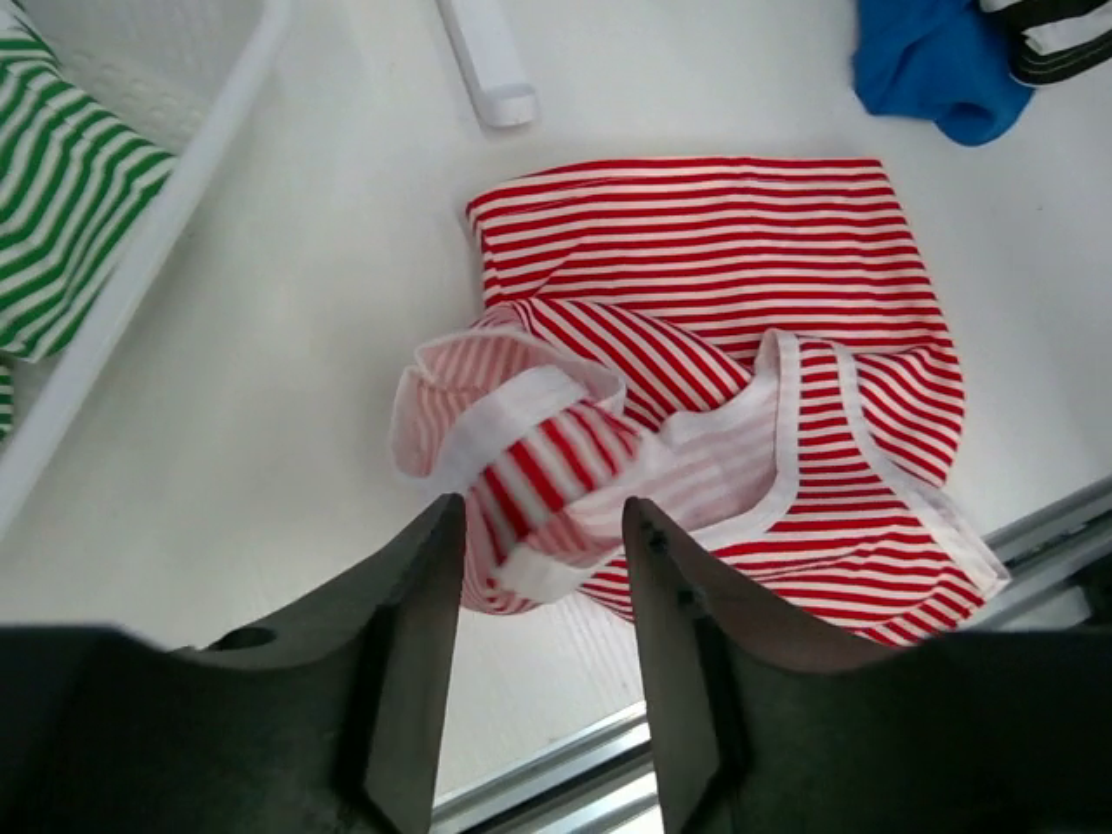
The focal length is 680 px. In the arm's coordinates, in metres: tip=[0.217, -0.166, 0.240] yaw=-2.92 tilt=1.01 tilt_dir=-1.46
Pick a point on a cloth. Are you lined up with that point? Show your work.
Cloth: pixel (708, 337)
Going straight down, the gripper lands at: (513, 511)
Gap right in the picture ≈ 0.127 m
Gap up in the picture ≈ 0.101 m
Picture right, in the arm's axes = (cos(yaw), sin(yaw)) = (cos(-2.92), sin(-2.92)) = (-0.976, -0.220)
Picture up, in the arm's axes = (-sin(yaw), cos(yaw)) = (0.220, -0.976)
Move = gap right × picture right + gap up × picture up = 0.127 × (-0.976, -0.220) + 0.101 × (0.220, -0.976) = (-0.102, -0.127) m
New position = tip + move = (0.217, -0.166) + (-0.102, -0.127) = (0.115, -0.293) m
Length of the move = √((-0.102)² + (-0.127)²) = 0.163 m
Lined up (within 0.02 m)? 0.163 ≥ 0.02, so no
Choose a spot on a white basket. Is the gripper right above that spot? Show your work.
White basket: pixel (179, 65)
Going straight down, the gripper lands at: (513, 511)
Gap right in the picture ≈ -0.171 m
Gap up in the picture ≈ 0.241 m
Picture right, in the arm's axes = (cos(yaw), sin(yaw)) = (cos(-2.92), sin(-2.92)) = (-0.976, -0.220)
Picture up, in the arm's axes = (-sin(yaw), cos(yaw)) = (0.220, -0.976)
Move = gap right × picture right + gap up × picture up = -0.171 × (-0.976, -0.220) + 0.241 × (0.220, -0.976) = (0.220, -0.198) m
New position = tip + move = (0.217, -0.166) + (0.220, -0.198) = (0.437, -0.364) m
Length of the move = √(0.220² + (-0.198)²) = 0.296 m
Lined up (within 0.02 m)? 0.296 ≥ 0.02, so no
